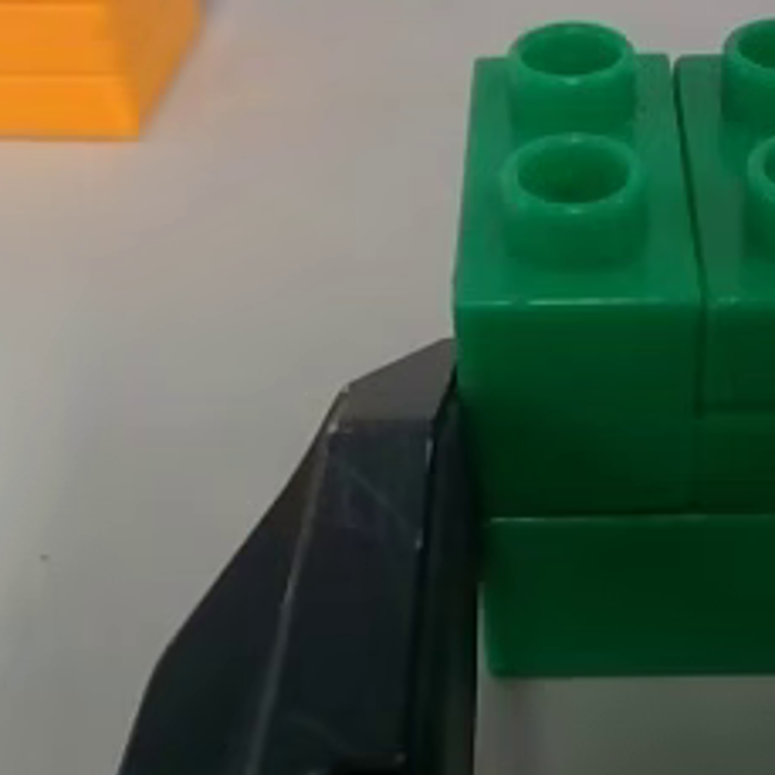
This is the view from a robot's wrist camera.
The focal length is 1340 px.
Prompt: is the green cube at (577, 279) thinner than 1.1 in across
Response: Yes

Prompt: What's the range from the camera to the green cube at (577, 279)? In inches, please.
Response: About 3.3 in

Prompt: The green cube at (577, 279) length? In inches, please.
Response: About 1.4 in

